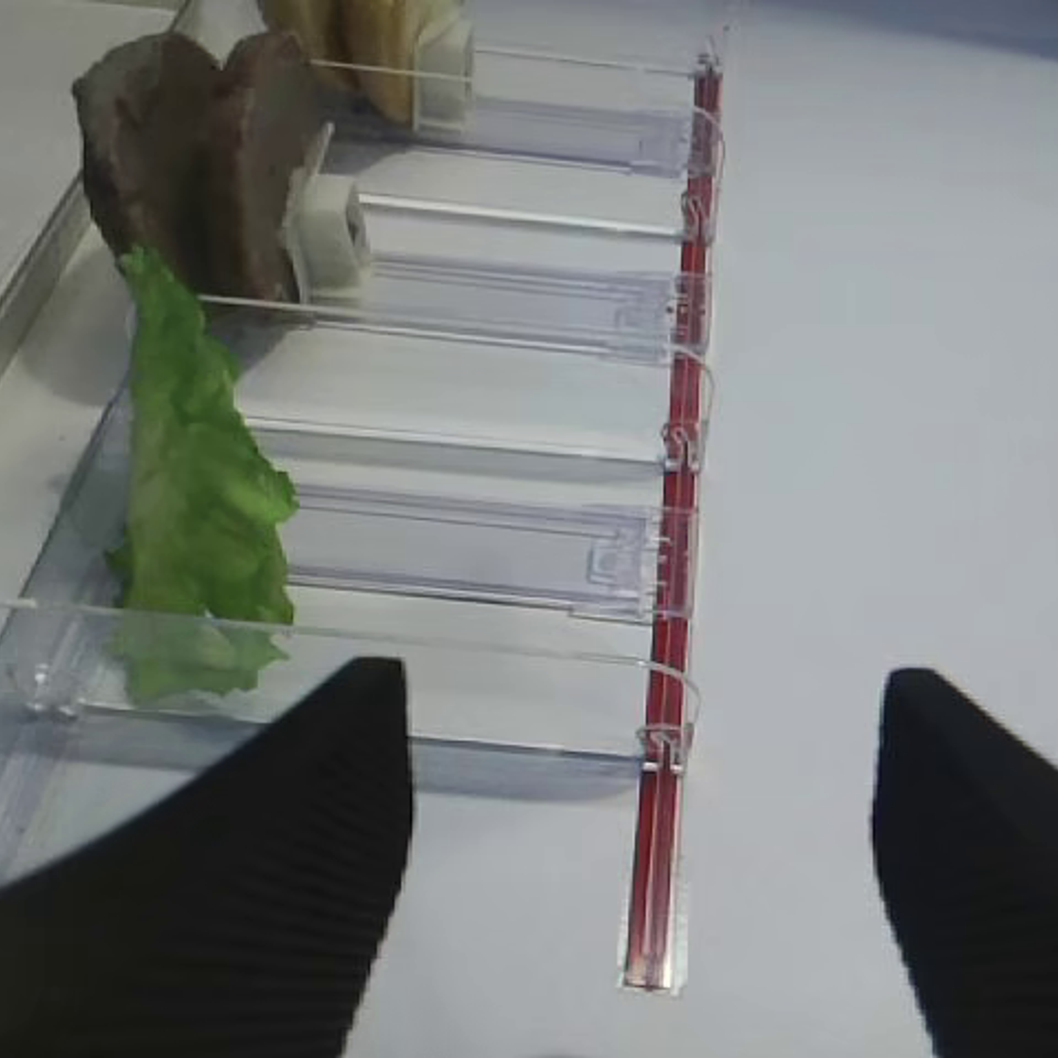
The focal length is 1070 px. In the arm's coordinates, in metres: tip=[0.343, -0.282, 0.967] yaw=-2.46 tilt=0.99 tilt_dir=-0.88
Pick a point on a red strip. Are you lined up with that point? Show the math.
Red strip: at (688, 505)
Where the gripper would land, going straight down: (655, 1006)
Offset right in the image: about 0.011 m
Offset up in the image: about 0.148 m
Image right, in the arm's axes = (cos(yaw), sin(yaw)) = (cos(-2.46), sin(-2.46)) = (-0.777, -0.630)
Image up, in the arm's axes = (-sin(yaw), cos(yaw)) = (0.630, -0.777)
Move = offset right * image right + offset up * image up = 0.011 * (-0.777, -0.630) + 0.148 * (0.630, -0.777) = (0.085, -0.122) m
Target = tip + move = (0.343, -0.282) + (0.085, -0.122) = (0.428, -0.404) m
Length of the move = sqrt(0.085^2 + (-0.122)^2) = 0.149 m
Lined up (within 0.02 m)? 0.149 >= 0.02, so no
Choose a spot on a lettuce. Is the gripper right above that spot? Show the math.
Lettuce: at (192, 483)
Where the gripper would land, going straight down: (655, 1006)
Offset right in the image: about -0.110 m
Offset up in the image: about 0.101 m
Image right, in the arm's axes = (cos(yaw), sin(yaw)) = (cos(-2.46), sin(-2.46)) = (-0.777, -0.630)
Image up, in the arm's axes = (-sin(yaw), cos(yaw)) = (0.630, -0.777)
Move = offset right * image right + offset up * image up = -0.110 * (-0.777, -0.630) + 0.101 * (0.630, -0.777) = (0.149, -0.009) m
Target = tip + move = (0.343, -0.282) + (0.149, -0.009) = (0.492, -0.291) m
Length of the move = sqrt(0.149^2 + (-0.009)^2) = 0.149 m
Lined up (within 0.02 m)? 0.149 >= 0.02, so no
